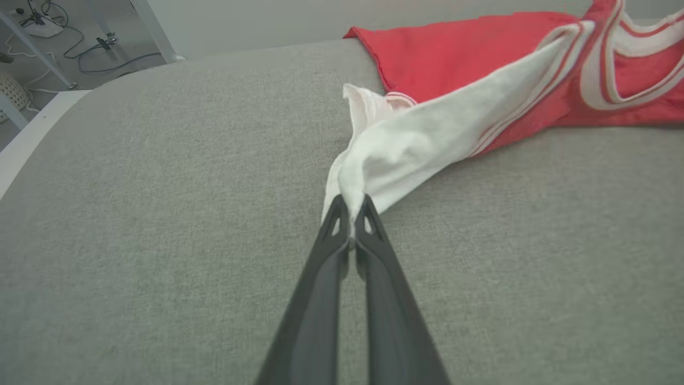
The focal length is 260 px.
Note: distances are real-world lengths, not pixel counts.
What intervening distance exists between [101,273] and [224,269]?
79mm

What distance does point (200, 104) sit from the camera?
23.9cm

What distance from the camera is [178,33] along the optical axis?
492mm

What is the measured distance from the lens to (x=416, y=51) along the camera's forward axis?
265 mm

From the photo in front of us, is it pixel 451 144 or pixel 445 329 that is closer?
pixel 445 329

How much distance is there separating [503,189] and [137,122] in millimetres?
307

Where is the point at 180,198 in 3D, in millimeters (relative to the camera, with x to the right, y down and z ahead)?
(-111, 10, 179)

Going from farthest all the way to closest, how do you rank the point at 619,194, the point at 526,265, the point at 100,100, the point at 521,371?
the point at 100,100 > the point at 619,194 > the point at 526,265 > the point at 521,371

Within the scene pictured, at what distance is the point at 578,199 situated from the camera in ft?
0.542

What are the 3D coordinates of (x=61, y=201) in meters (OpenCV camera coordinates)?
(-0.214, 0.014, 0.189)

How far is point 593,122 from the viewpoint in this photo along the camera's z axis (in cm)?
19.7

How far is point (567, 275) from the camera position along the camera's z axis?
0.141 metres

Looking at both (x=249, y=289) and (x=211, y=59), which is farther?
(x=211, y=59)

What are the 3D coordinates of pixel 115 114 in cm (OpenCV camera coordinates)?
(-22.0, -6.8, 24.6)

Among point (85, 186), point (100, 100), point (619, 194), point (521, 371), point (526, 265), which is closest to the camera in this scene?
point (521, 371)

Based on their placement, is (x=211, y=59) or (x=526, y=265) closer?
(x=526, y=265)

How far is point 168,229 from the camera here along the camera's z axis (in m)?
0.167

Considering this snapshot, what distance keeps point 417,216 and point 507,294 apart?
2.49 inches

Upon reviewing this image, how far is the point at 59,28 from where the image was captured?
1200 millimetres

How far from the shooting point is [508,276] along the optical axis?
0.142m

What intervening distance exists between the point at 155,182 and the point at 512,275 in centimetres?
24.2

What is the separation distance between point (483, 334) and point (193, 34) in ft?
2.070

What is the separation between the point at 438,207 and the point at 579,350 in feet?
0.325
